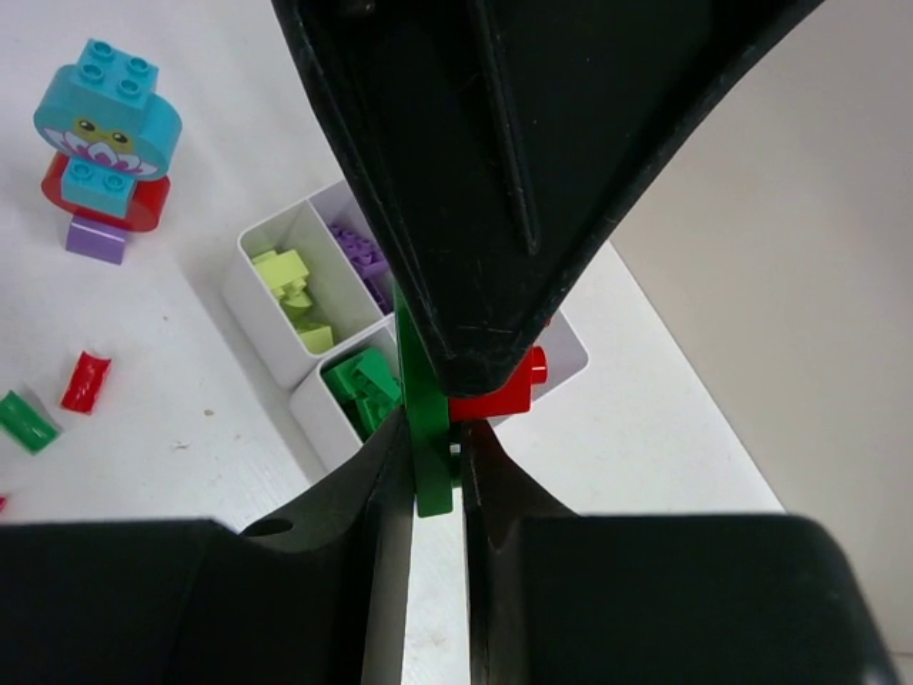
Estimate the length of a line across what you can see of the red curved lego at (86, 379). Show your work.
Actual size ≈ 3.3 cm
Opposite edges: (74, 411), (95, 358)
Apparent size = √((95 - 74)² + (411 - 358)²) = 57 px
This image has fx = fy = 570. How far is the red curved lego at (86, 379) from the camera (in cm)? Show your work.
Depth = focal length × actual size / apparent size = 570 × 3.3 / 57 = 33.0 cm
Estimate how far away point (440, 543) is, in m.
0.420
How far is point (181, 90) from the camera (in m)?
0.444
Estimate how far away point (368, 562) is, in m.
0.069
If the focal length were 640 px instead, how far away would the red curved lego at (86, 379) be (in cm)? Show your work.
Depth = focal length × actual size / apparent size = 640 × 3.3 / 57 = 37.1 cm
